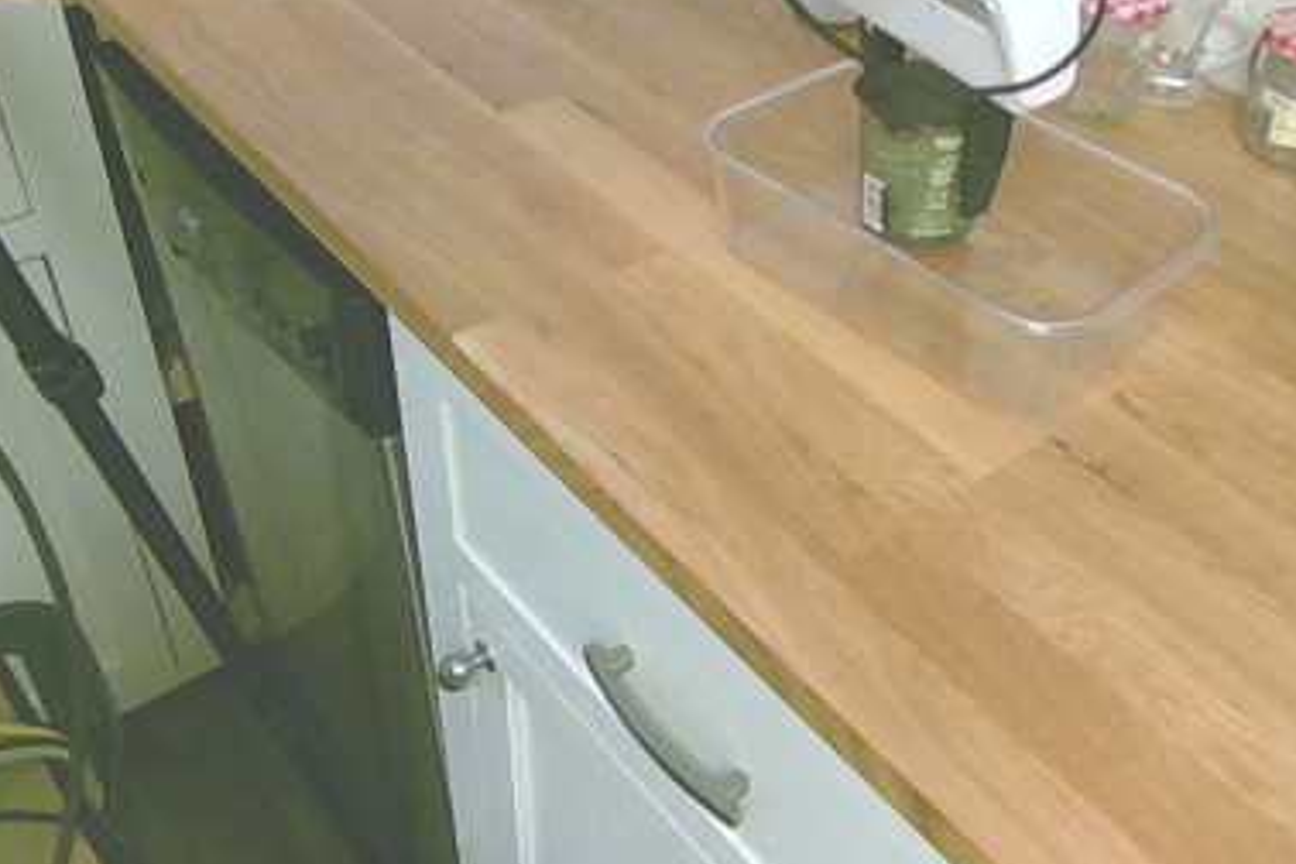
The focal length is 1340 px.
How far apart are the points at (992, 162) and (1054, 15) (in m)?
0.120
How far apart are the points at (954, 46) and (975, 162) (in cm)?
7.3
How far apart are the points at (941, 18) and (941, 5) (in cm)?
0.8
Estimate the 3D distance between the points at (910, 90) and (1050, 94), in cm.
14.9
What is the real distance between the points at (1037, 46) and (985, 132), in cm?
8.5
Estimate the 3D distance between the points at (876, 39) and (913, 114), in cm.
5.8
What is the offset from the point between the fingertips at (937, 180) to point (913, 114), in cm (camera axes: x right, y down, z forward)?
-1.4, -4.1, 1.0
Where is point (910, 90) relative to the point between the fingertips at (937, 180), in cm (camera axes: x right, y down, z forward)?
-1.7, -5.4, -0.2
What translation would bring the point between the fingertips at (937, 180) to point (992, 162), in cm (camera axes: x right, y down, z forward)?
2.7, -0.3, -5.4
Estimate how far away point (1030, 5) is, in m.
0.652
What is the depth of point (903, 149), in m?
0.839
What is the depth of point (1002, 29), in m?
0.659
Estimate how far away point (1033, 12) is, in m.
0.654
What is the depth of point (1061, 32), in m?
0.668
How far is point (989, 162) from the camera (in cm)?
76.2
